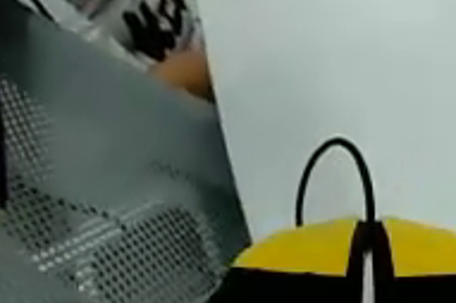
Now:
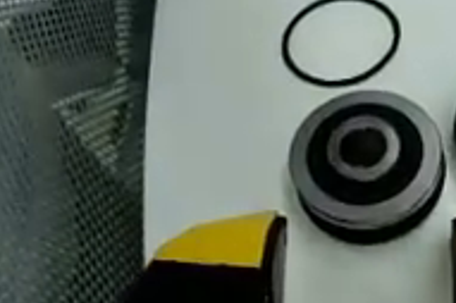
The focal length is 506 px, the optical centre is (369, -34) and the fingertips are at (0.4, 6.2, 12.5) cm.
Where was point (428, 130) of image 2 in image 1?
out of view
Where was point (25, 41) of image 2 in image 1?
[107, 286]
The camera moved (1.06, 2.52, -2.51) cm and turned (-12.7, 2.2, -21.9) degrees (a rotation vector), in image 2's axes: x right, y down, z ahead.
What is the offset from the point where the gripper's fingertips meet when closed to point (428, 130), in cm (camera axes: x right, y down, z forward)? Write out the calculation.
Match in image 1: out of view, so can't triangulate
Depth ~ 13.5 cm
Right of the camera ~ 1.6 cm
Down from the camera ~ 4.6 cm
Offset = (right, down, depth) - fingertips = (1.6, 4.6, 13.5) - (0.4, 6.2, 12.5) = (1.2, -1.6, 1.0) cm
Between the fingers? maybe
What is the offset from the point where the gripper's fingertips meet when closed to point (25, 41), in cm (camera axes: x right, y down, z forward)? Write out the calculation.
Match in image 1: (107, 286)
Lens distortion: too large to triangulate
Depth ~ 16.7 cm
Right of the camera ~ -13.8 cm
Down from the camera ~ 3.0 cm
Offset = (right, down, depth) - fingertips = (-13.8, 3.0, 16.7) - (0.4, 6.2, 12.5) = (-14.2, -3.2, 4.2) cm
Between the fingers? no
